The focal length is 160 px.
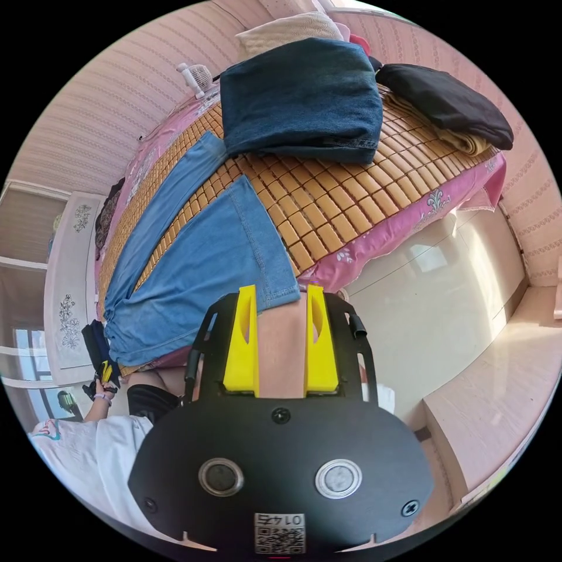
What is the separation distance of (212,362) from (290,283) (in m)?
0.14

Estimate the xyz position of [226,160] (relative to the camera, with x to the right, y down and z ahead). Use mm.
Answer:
(-107, -246, 252)

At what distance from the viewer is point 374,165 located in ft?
0.52

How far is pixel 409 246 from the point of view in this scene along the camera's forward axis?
1.621 feet

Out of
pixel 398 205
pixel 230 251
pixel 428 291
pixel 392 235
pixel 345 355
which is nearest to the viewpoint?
pixel 345 355

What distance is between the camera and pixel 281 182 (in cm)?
20.6

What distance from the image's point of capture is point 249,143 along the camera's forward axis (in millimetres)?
176

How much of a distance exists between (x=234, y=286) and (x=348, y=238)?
6.26 inches

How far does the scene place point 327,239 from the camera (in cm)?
18.2

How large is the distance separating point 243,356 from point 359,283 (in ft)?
1.91

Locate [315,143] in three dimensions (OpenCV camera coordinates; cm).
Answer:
(4.2, -17.5, 15.2)

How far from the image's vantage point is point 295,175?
0.653 feet

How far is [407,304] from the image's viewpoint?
19.16 inches

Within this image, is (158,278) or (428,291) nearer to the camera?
(158,278)

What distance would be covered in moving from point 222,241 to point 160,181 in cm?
42.9

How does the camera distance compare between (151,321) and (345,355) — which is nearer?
(345,355)

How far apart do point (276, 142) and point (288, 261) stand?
0.532ft

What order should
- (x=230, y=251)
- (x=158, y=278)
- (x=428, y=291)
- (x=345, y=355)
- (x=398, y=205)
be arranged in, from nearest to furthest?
(x=345, y=355) → (x=398, y=205) → (x=230, y=251) → (x=158, y=278) → (x=428, y=291)

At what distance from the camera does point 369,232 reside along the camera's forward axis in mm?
176

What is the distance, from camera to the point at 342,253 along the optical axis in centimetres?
19.5

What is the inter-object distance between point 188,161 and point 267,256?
14.79 inches

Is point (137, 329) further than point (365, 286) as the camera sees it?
No

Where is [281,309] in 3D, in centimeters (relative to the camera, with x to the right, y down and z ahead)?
(0.0, 2.6, 19.0)
